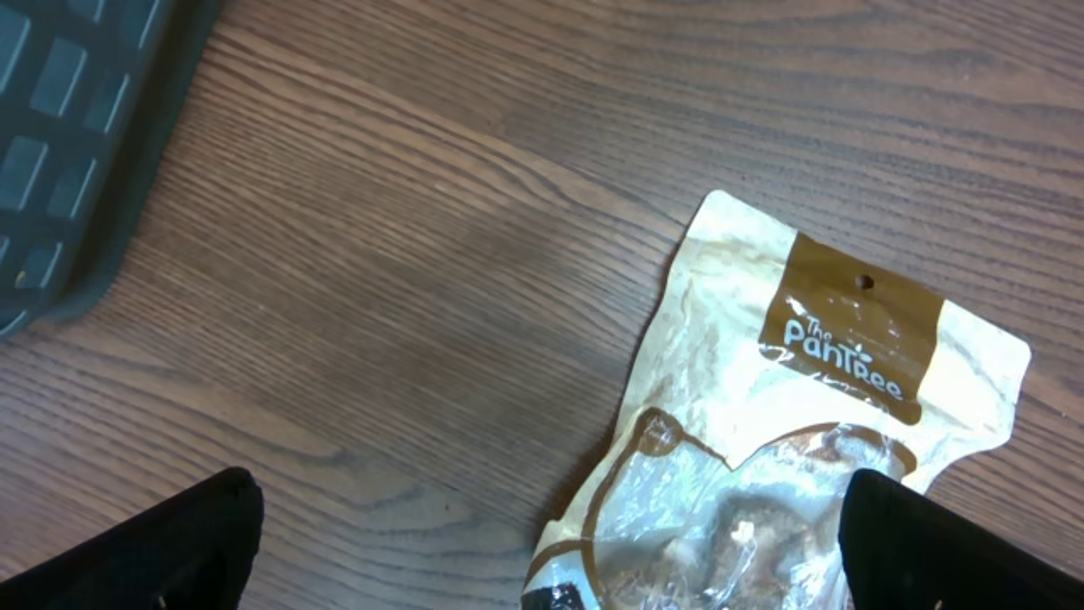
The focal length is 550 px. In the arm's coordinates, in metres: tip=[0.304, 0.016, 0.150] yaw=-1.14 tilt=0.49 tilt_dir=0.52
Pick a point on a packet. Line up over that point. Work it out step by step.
Packet: pixel (818, 373)
Going straight down, the gripper lands at: (555, 392)
Offset right in the image ≈ 0.105 m
Offset up in the image ≈ 0.013 m
Image right, in the arm's axes = (cos(yaw), sin(yaw)) = (cos(-1.14), sin(-1.14)) = (0.418, -0.909)
Image up, in the arm's axes = (-sin(yaw), cos(yaw)) = (0.909, 0.418)
Move = offset right × image right + offset up × image up = 0.105 × (0.418, -0.909) + 0.013 × (0.909, 0.418) = (0.056, -0.090) m
Goal = tip + move = (0.304, 0.016) + (0.056, -0.090) = (0.360, -0.074) m
Distance to move = √(0.056² + (-0.090)²) = 0.106 m
Already lined up (within 0.02 m)? 0.106 ≥ 0.02, so no
